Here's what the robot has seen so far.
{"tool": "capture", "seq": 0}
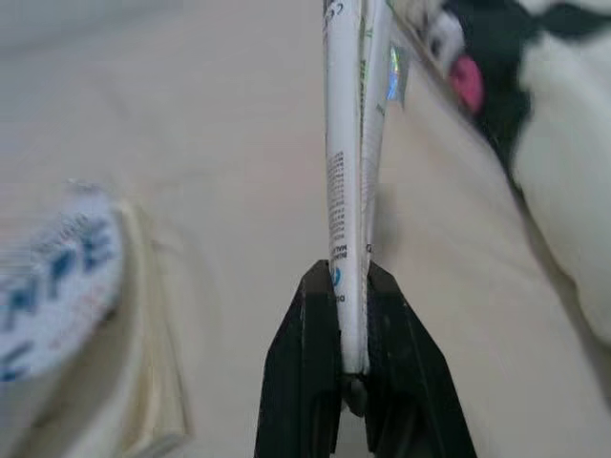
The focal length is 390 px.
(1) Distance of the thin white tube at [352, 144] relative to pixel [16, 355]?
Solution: ~25.6 centimetres.
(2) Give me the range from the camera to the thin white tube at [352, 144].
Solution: ~9.7 centimetres.
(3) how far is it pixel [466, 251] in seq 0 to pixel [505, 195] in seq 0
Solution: ~4.5 centimetres.
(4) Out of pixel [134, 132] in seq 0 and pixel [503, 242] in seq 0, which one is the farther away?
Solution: Pixel [134, 132] in seq 0.
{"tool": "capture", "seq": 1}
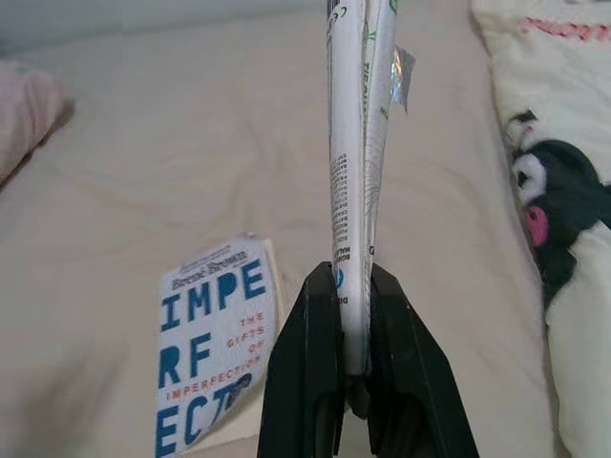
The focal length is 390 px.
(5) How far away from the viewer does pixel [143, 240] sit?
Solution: ~50.3 centimetres.
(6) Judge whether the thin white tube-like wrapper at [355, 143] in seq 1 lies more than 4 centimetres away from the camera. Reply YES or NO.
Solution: YES.
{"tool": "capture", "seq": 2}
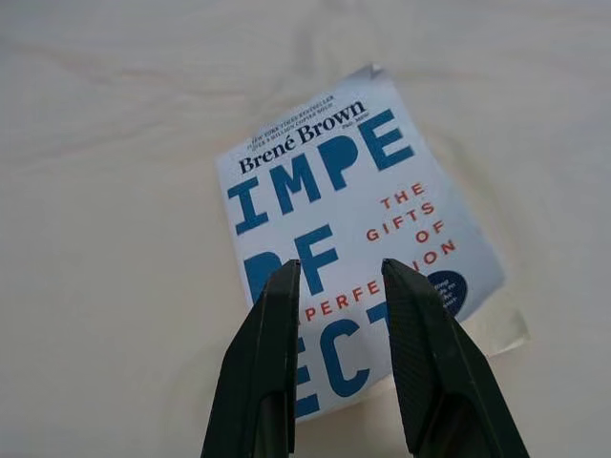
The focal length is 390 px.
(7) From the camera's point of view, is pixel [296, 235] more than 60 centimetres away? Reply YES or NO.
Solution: NO.
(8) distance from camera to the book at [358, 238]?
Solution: ~22.8 centimetres.
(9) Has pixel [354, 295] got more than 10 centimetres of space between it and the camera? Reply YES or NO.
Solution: YES.
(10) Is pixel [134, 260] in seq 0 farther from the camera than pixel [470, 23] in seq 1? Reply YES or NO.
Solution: NO.
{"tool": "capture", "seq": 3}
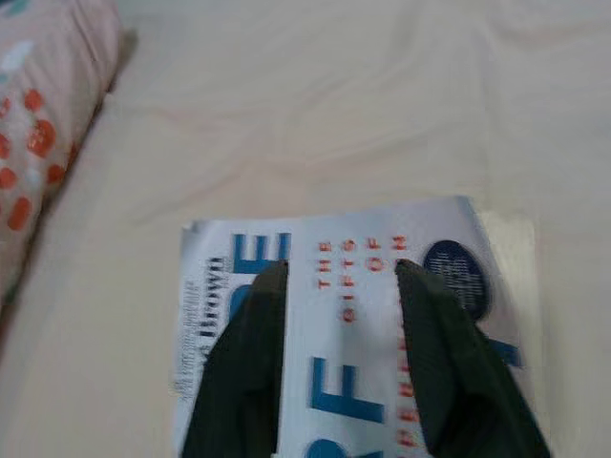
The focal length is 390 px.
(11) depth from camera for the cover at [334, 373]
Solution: ~15.8 centimetres.
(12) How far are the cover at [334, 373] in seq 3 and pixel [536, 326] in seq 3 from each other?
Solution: ~8.0 centimetres.
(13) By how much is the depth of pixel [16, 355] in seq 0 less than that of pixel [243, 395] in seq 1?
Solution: 8.7 centimetres.
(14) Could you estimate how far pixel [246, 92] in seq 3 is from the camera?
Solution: ~35.8 centimetres.
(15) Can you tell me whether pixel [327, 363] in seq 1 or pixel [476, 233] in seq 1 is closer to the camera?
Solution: Pixel [327, 363] in seq 1.
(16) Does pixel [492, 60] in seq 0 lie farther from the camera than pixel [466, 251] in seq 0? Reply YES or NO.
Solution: YES.
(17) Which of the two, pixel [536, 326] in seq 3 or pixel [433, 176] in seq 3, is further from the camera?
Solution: Pixel [433, 176] in seq 3.
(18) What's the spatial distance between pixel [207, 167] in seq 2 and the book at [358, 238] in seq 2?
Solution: ~14.1 centimetres.
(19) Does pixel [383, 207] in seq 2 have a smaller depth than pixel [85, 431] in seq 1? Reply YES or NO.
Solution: YES.
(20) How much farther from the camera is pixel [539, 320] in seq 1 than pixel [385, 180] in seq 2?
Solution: 9.6 centimetres.
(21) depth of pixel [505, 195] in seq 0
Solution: ~22.2 centimetres.
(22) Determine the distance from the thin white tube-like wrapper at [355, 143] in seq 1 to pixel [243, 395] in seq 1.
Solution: ~28.9 centimetres.
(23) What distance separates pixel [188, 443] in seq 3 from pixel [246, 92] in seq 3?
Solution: ~33.8 centimetres.
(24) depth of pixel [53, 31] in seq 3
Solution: ~47.3 centimetres.
